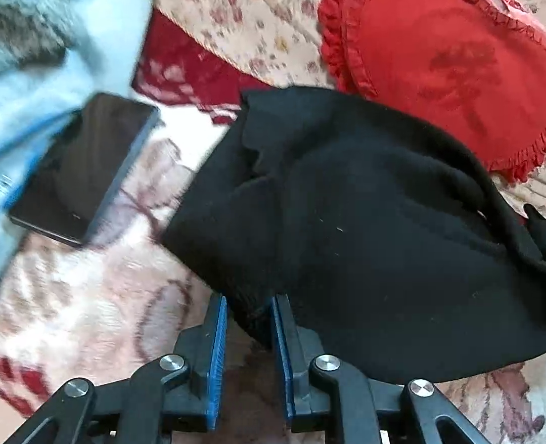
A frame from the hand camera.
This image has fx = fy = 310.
I'd like the distance from the camera to pixel (x=426, y=115). -> 36.7 cm
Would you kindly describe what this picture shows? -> A two-fingered gripper reaches toward a piece of black cloth on a floral-patterned bed covering, with a dark phone, light blue fabric and a red ruffled item nearby.
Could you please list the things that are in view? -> Black cloth, a dark phone, light blue fabric, a red ruffled item, a floral bed covering and a gripper.
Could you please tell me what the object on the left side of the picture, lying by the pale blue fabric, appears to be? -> A dark smartphone
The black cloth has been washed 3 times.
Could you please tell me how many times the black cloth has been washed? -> 3 times
